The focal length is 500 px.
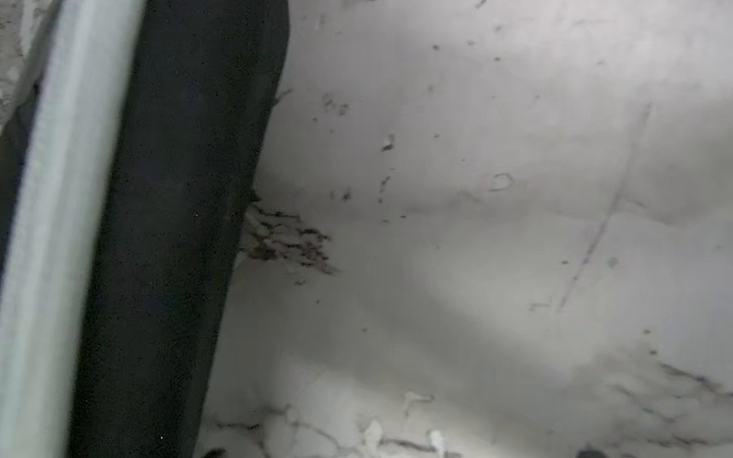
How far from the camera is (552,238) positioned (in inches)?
5.02

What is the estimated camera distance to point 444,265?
139mm

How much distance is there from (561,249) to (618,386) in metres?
0.033

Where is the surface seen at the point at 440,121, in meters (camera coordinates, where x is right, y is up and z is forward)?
(0.022, 0.030, 0.143)

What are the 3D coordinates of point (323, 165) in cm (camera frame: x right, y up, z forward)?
(-1.3, 1.9, 15.8)

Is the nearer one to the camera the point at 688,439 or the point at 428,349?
the point at 688,439

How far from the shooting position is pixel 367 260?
0.149 m

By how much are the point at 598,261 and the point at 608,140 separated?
0.029 meters

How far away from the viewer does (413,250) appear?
0.143 m

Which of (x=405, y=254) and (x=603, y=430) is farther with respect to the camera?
(x=405, y=254)

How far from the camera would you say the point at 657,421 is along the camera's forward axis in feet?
0.374

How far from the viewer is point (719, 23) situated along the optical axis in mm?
115

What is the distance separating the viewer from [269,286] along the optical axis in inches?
6.41

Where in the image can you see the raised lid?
(174, 156)

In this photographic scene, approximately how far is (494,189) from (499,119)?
1.9cm

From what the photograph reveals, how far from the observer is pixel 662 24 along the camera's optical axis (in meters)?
0.120

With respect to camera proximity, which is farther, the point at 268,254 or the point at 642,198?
the point at 268,254
